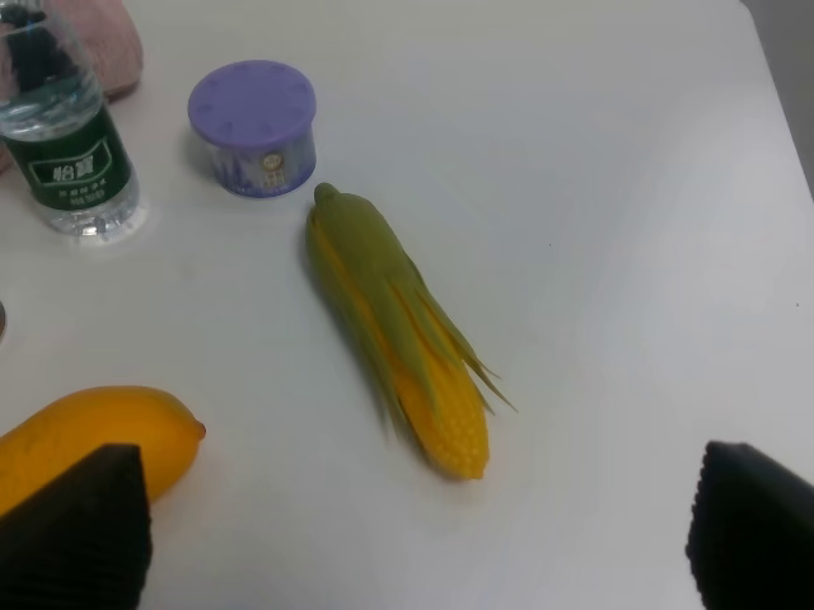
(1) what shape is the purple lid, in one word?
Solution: round
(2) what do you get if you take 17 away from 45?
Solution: 45 minus 17 is 28.
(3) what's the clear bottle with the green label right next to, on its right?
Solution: the purple-lidded tub
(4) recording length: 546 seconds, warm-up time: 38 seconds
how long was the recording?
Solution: the recording was 546 seconds long.
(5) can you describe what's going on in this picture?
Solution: an ear of corn with green husk lies in the middle of a white table, with a yellow-orange fruit-like object at the lower left. a clear bottle with a green label and a small tub with a purple lid are near the top left. dark gripper fingers show at the bottom corners.
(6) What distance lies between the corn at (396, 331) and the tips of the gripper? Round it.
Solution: Roughly 28 cm.
